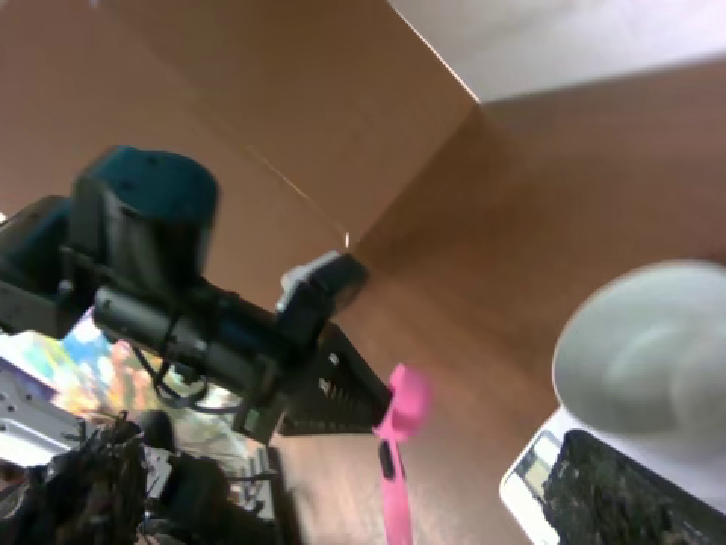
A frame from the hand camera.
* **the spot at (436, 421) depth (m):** 0.516
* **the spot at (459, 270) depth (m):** 0.685
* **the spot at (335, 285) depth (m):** 0.341
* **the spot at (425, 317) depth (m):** 0.672
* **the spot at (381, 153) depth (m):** 1.060
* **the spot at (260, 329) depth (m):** 0.298
